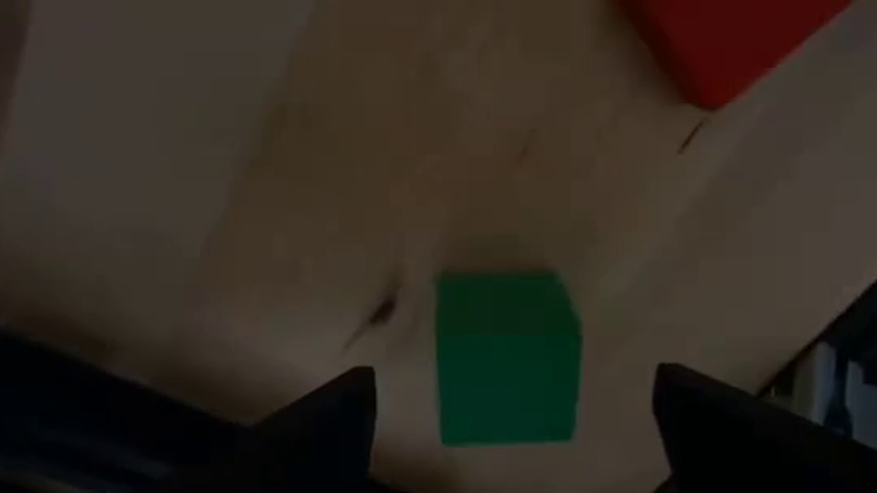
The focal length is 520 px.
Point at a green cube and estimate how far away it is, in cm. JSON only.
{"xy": [507, 355], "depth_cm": 10.5}
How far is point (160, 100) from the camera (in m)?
0.107
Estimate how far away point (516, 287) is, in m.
0.124
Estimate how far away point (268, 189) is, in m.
0.117
